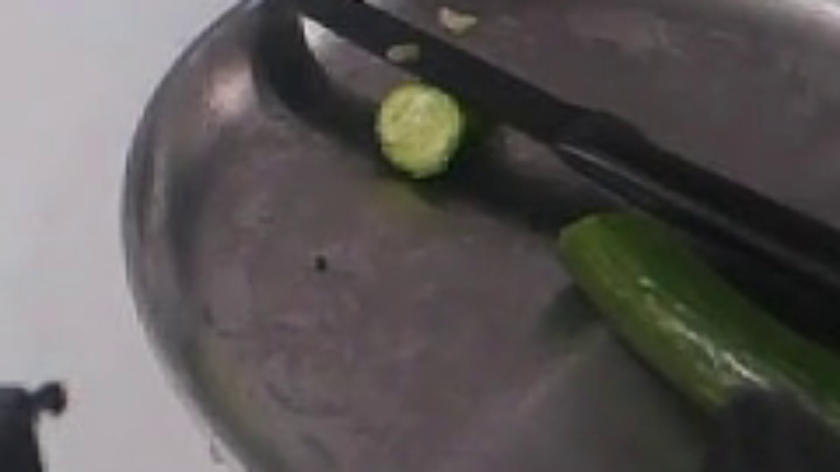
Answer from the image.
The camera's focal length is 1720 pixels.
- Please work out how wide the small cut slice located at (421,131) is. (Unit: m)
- 0.020 m.
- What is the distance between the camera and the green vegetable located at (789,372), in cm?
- 32.3 cm.
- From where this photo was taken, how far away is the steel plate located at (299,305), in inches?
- 13.9 in.
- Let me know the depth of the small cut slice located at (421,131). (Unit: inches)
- 15.5 in.
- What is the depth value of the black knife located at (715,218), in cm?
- 37.2 cm.
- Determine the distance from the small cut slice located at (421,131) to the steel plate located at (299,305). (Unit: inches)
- 2.3 in.
